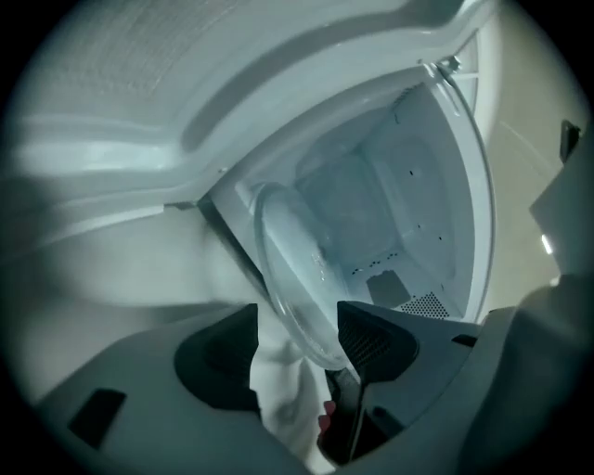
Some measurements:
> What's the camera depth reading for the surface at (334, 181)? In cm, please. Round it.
Somewhere near 31 cm.
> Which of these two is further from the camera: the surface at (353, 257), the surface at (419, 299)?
I'd go with the surface at (353, 257).
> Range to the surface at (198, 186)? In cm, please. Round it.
The depth is 8 cm.
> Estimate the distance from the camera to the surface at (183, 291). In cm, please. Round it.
The camera is 8 cm from the surface at (183, 291).
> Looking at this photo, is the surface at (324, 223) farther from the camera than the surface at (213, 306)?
yep
